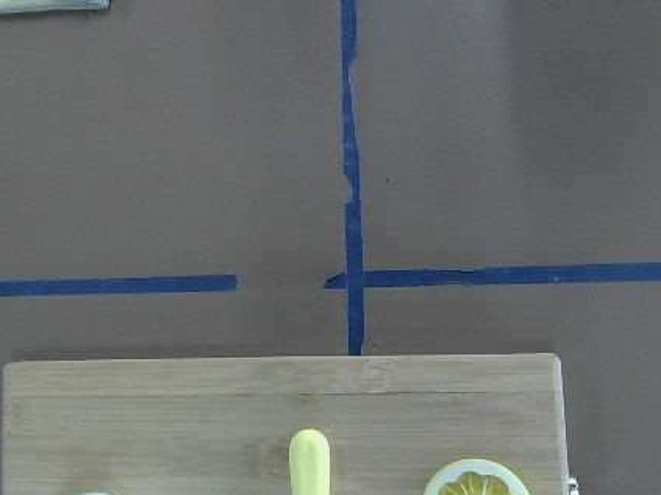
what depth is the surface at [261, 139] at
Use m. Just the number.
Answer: 0.438
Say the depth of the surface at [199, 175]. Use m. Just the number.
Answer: 0.447
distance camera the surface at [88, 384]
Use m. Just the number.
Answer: 0.441
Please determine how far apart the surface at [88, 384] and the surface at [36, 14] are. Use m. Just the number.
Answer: 0.243
